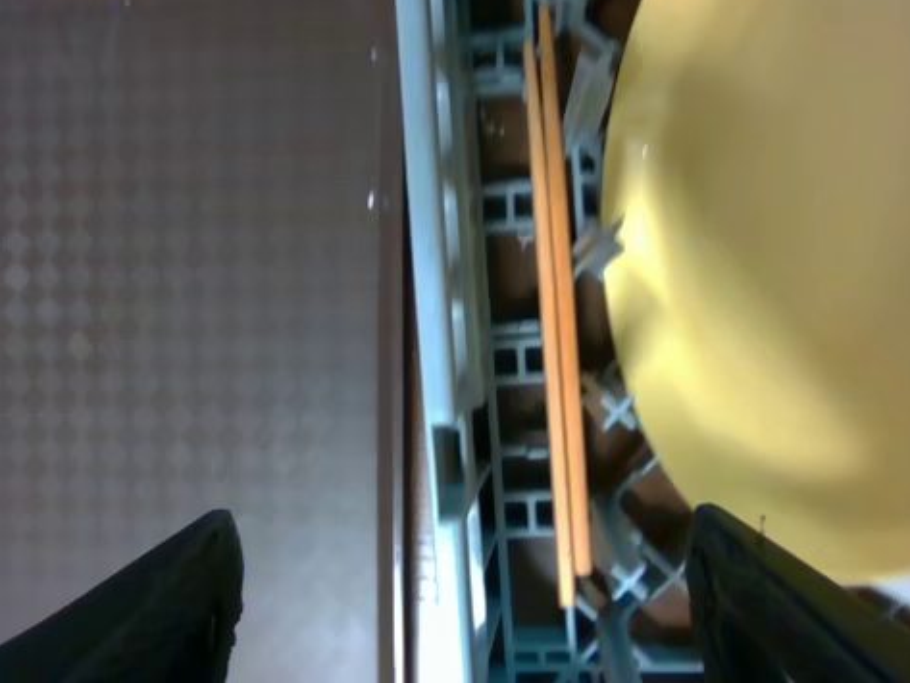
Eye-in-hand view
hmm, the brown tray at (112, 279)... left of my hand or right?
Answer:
Left.
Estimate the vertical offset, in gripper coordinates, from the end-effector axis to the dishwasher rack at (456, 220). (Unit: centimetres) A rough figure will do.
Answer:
2 cm up.
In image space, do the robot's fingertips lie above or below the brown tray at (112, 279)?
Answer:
Below.
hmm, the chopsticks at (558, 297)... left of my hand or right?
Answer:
Right.
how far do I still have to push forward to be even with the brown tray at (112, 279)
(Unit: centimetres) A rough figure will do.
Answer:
Roughly 22 cm.
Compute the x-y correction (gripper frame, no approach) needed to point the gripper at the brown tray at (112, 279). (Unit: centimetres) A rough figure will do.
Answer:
17 cm left, 3 cm down.
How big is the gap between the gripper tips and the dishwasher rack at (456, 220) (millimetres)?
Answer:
Roughly 127 mm.
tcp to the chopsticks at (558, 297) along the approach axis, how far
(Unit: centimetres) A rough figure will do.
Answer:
Roughly 17 cm.
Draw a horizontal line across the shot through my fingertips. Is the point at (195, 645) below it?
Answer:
Yes.
